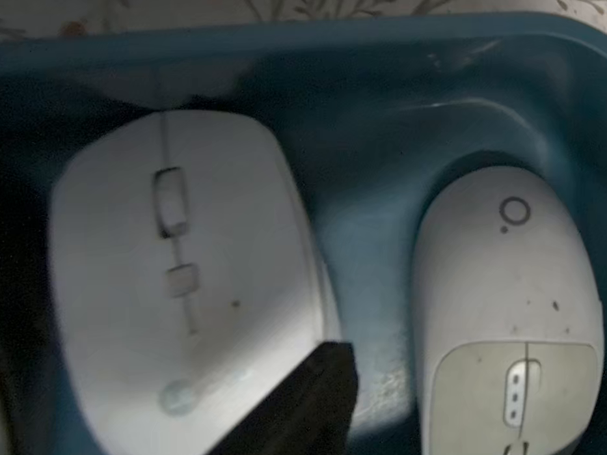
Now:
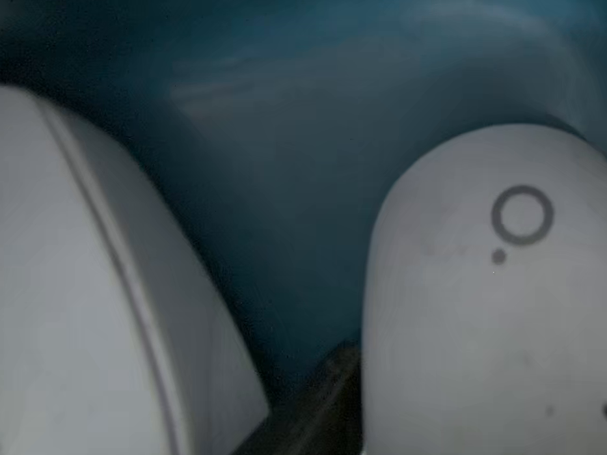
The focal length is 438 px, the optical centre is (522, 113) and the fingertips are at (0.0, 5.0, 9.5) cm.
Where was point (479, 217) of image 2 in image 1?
[493, 209]
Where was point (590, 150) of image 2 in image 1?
[538, 184]
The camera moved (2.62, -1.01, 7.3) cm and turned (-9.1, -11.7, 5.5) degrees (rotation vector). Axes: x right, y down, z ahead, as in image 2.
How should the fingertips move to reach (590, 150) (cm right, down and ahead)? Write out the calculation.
Same point in image 1: (538, 184)
Lens distortion: small, but non-square pixels can throw off triangulation
Depth ≈ 9.0 cm
Right of the camera = (x − centre x) × depth ÷ focal length = (590 − 522) × 9.0 ÷ 438 = 1.4 cm
Down from the camera = (y − centre y) × depth ÷ focal length = (150 − 113) × 9.0 ÷ 438 = 0.8 cm
From the fingertips = (right, down, depth) − fingertips = (1.4, 0.8, 9.0) − (0.0, 5.0, 9.5) = (1.4, -4.2, -0.5) cm
If I closed now, would that point be between the fingertips? no
